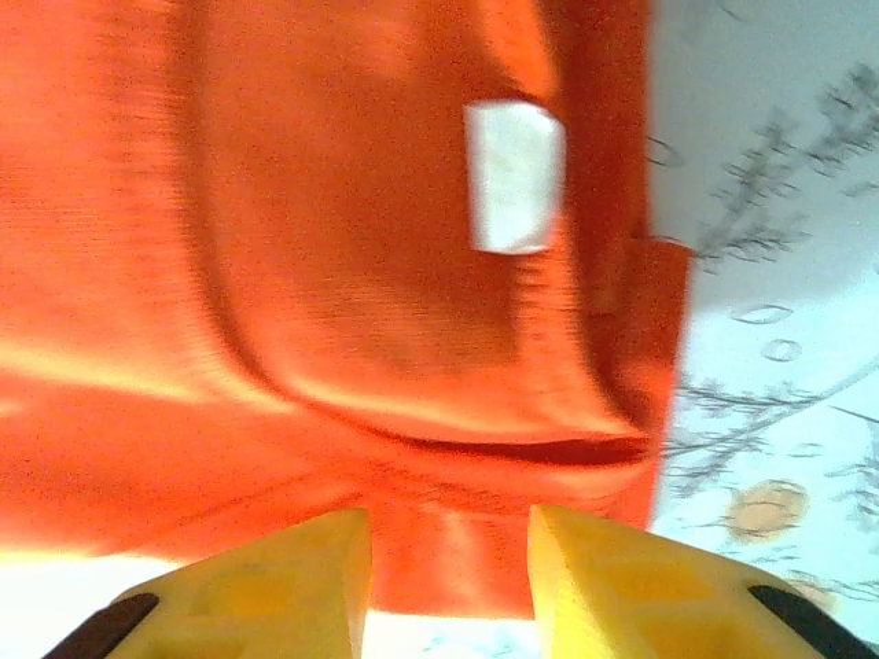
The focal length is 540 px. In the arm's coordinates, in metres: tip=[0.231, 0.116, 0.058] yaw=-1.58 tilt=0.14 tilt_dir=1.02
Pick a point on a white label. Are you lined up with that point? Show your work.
White label: pixel (514, 137)
Going straight down, the gripper lands at: (463, 443)
Error right in the picture ≈ 0.008 m
Error up in the picture ≈ 0.064 m
Picture right, in the arm's axes = (cos(yaw), sin(yaw)) = (cos(-1.58), sin(-1.58)) = (-0.009, -1.000)
Picture up, in the arm's axes = (-sin(yaw), cos(yaw)) = (1.000, -0.009)
Move = error right × picture right + error up × picture up = 0.008 × (-0.009, -1.000) + 0.064 × (1.000, -0.009) = (0.064, -0.009) m
Target = tip + move = (0.231, 0.116) + (0.064, -0.009) = (0.295, 0.107) m
Distance to move = √(0.064² + (-0.009)²) = 0.065 m
Lined up (within 0.02 m)? 0.065 ≥ 0.02, so no
